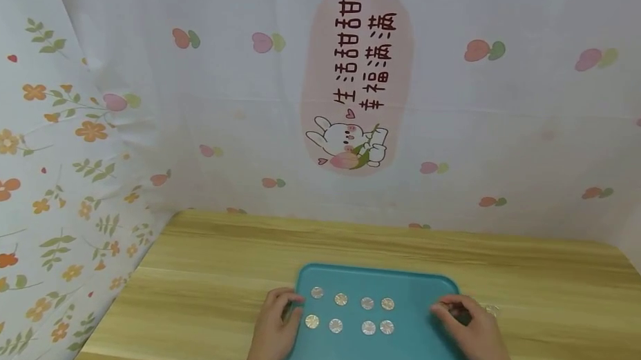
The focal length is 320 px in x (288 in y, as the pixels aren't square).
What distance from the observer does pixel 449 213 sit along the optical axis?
705mm

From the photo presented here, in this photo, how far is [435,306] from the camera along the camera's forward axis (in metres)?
0.549

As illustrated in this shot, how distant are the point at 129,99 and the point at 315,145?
31.2cm

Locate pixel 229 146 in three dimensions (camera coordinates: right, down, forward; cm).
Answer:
(-17.8, -7.2, 62.4)

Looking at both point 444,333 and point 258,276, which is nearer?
point 444,333

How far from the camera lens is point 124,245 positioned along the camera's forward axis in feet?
2.103

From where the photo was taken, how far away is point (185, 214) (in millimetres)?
784

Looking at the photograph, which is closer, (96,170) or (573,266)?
(96,170)

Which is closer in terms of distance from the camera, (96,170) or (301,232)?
(96,170)

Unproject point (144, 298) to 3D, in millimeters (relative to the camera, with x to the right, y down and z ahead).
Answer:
(-330, 245, 617)

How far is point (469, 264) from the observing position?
2.204 ft

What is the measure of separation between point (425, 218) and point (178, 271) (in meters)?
0.533

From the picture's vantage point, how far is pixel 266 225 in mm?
757

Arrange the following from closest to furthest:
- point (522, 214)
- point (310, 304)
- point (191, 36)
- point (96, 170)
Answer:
point (191, 36) → point (96, 170) → point (310, 304) → point (522, 214)

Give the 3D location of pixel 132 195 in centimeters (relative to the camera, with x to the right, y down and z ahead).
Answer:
(-35.9, 3.3, 61.9)

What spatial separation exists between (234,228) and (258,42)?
0.463 metres

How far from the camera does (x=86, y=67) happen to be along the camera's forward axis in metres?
0.428

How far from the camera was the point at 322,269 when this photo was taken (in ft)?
2.142

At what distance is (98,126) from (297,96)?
31.5cm

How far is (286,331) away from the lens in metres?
0.528

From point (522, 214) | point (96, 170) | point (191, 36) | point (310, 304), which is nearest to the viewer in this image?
point (191, 36)

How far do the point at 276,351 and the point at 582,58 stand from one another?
62.9cm

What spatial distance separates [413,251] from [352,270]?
145 millimetres
